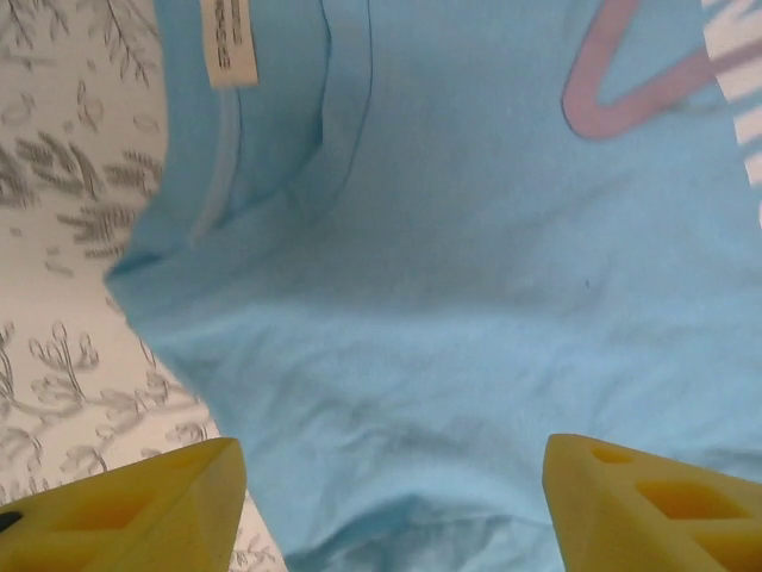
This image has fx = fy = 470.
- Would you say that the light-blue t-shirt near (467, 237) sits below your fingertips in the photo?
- No.
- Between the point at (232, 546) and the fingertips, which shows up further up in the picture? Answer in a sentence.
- In the picture, the fingertips appear further up.
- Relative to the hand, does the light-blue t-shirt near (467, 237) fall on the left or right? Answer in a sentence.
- To grasp the light-blue t-shirt, the jaws have to slide right.
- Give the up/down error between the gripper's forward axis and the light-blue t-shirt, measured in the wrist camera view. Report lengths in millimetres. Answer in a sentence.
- In the eye-in-hand camera, the up/down gap between the gripper's aim and the light-blue t-shirt is 14 mm up.
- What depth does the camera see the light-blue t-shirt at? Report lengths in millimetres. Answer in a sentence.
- Seen from the camera, the light-blue t-shirt lies at a depth of 170 mm.
